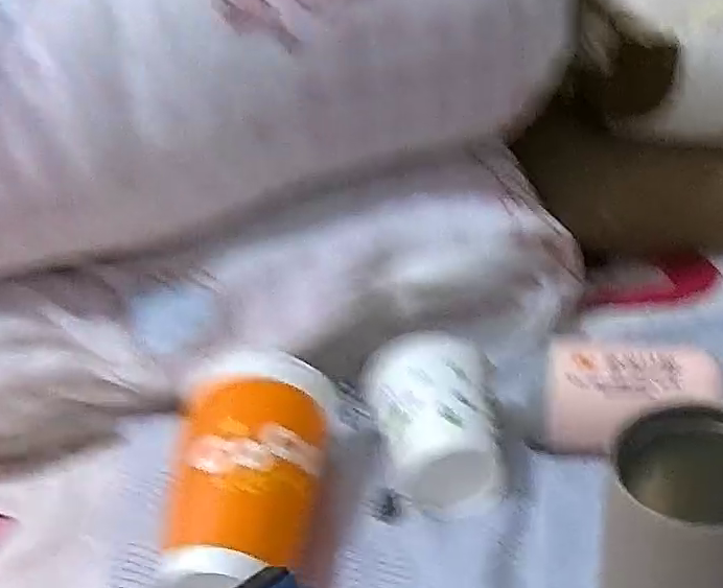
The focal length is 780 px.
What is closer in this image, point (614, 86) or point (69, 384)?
point (69, 384)

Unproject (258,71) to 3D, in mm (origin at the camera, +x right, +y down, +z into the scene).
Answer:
(-61, -124, 421)

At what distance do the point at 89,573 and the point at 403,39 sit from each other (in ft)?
1.165

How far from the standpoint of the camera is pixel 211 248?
0.497 meters

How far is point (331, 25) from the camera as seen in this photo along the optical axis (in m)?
0.418

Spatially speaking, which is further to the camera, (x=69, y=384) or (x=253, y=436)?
(x=69, y=384)

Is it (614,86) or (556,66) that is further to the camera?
(614,86)

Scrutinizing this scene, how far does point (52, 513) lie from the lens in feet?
1.521

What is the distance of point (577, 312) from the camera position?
0.582 meters

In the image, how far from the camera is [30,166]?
418mm

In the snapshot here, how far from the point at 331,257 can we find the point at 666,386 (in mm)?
217

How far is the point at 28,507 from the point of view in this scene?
0.468m

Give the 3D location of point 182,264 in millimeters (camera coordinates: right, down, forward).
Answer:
(-117, -21, 498)

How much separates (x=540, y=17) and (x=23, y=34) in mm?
310

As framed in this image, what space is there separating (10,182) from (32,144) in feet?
0.083

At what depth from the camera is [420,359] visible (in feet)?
1.407

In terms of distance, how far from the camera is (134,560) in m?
0.414

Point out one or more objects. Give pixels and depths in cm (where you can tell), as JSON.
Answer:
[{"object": "white patterned paper cup", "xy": [438, 422], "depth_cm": 39.2}, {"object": "pink cup", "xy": [633, 392]}, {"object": "orange cup", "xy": [246, 468], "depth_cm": 36.9}, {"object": "grey metal cup", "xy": [695, 536], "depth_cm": 24.8}]
